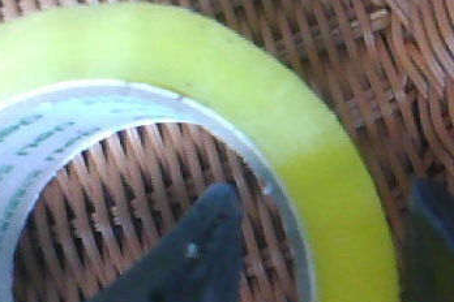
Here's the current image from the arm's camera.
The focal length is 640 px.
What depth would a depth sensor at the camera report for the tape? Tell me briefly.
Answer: Approximately 11.6 cm.
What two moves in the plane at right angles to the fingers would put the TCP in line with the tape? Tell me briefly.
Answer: Roughly 5.5 cm to the left and 2.7 cm up.
